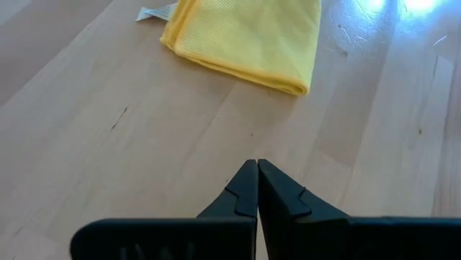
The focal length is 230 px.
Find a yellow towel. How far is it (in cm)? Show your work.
Location: (248, 38)
Endpoints: (166, 27), (315, 48)
Span in the image = √((315 - 166)² + (48 - 27)²) = 150 px
True span ≈ 15.3 cm
Depth = focal length · true span / span in the image = 230 · 15.3 / 150 = 23.5 cm
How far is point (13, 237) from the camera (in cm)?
15.2
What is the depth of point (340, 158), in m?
0.23
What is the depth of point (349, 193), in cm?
21.8
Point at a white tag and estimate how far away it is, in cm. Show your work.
Location: (163, 13)
Endpoints: (138, 15), (173, 11)
Span in the image = √((173 - 138)² + (15 - 11)²) = 35 px
True span ≈ 3.4 cm
Depth = focal length · true span / span in the image = 230 · 3.4 / 35 = 22.3 cm
